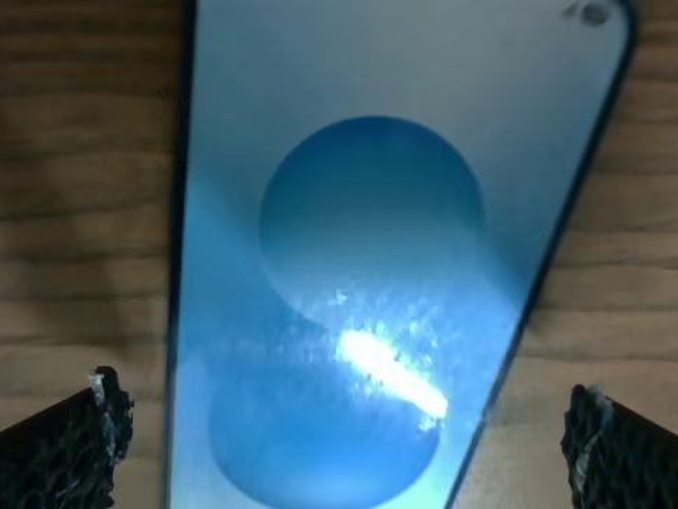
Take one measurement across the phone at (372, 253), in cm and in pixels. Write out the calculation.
Physical size ≈ 8.3 cm
Edge pixels: (171, 250), (550, 257)
Apparent size = √((550 − 171)² + (257 − 250)²) = 379 px
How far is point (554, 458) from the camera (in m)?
0.130
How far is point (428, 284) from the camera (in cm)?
10.1
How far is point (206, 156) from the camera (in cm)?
8.8
